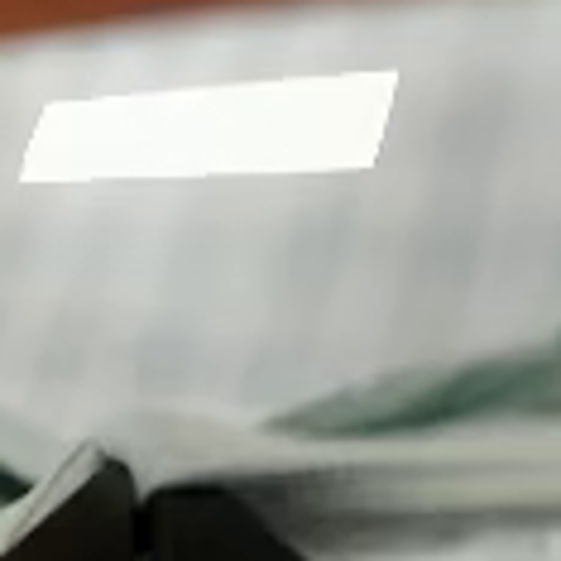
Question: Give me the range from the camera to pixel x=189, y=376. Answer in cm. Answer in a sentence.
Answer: Its depth is about 64.0 centimetres.

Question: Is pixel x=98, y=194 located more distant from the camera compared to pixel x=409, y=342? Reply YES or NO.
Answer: YES

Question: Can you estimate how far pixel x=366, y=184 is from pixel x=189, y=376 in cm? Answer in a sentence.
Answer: They're about 15.0 centimetres apart.

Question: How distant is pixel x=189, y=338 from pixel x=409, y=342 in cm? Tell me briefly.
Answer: Straight line: 13.9 centimetres.

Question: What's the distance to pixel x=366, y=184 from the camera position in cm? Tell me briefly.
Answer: 63.5 centimetres.

